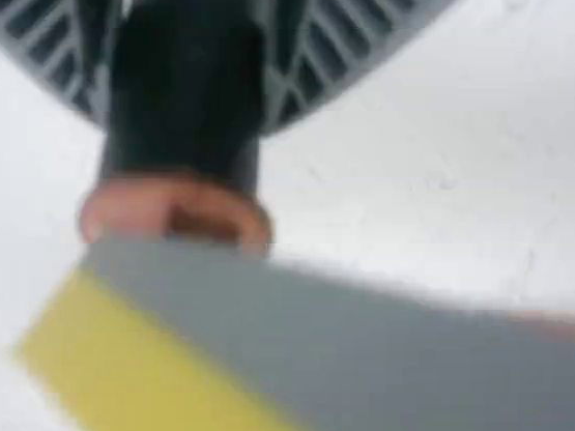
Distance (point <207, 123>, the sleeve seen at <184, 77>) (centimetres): 1.4
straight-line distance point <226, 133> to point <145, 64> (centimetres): 2.7
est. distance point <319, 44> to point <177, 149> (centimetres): 4.0
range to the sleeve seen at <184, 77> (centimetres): 10.7
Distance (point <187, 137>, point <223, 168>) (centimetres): 1.0
